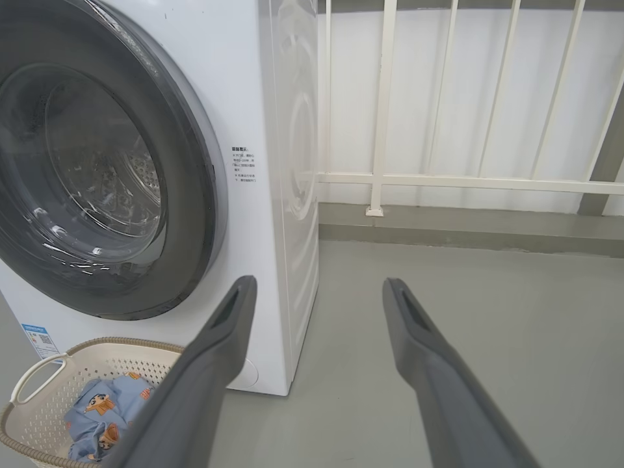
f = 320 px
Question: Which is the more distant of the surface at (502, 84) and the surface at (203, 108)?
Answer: surface at (502, 84)

